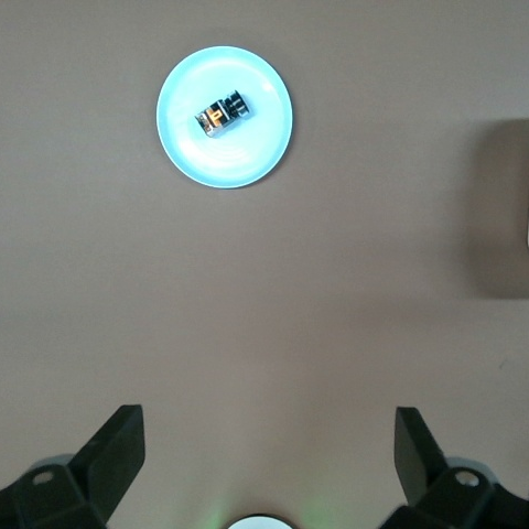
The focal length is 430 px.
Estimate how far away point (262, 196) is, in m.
0.614
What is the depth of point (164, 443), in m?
0.686
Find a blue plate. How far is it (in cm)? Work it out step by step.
Pixel: (233, 159)
Edge pixels: (224, 46), (224, 187)
Apparent size = 187 - 46 = 141 px
Actual size ≈ 18.5 cm
Distance = focal length × actual size / apparent size = 430 × 18.5 / 141 = 56.4 cm
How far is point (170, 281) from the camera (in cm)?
63.7
